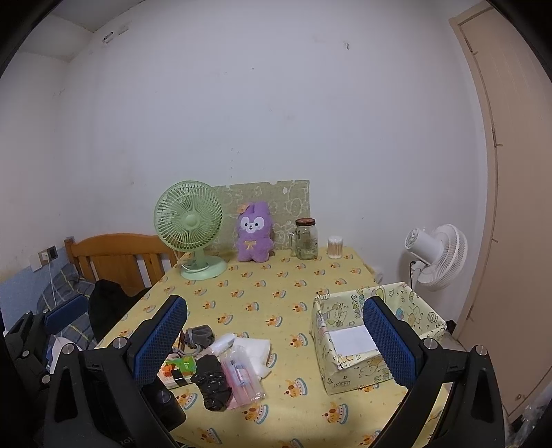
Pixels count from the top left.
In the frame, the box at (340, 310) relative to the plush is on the right.
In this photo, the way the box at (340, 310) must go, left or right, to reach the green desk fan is left.
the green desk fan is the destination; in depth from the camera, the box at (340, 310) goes farther
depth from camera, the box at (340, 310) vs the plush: closer
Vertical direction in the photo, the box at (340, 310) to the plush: up.
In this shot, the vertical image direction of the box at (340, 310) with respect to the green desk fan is down.
